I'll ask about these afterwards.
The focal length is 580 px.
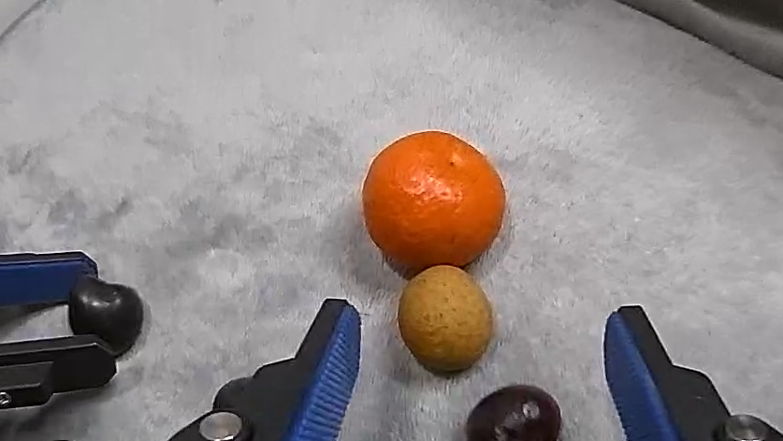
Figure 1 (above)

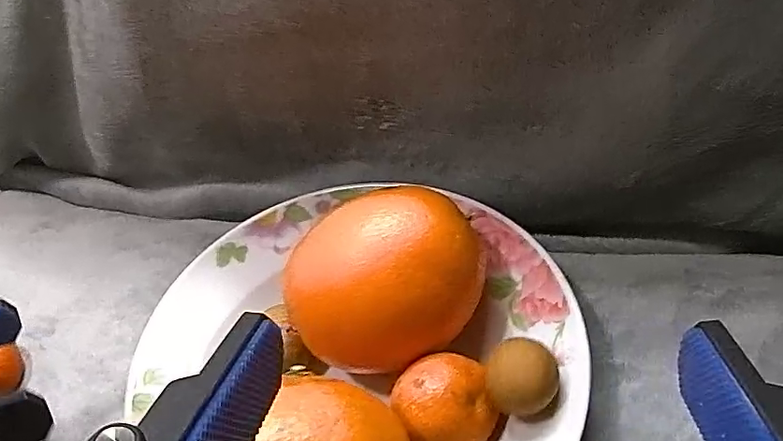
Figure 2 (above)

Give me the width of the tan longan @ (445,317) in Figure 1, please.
Maybe 2.5 cm.

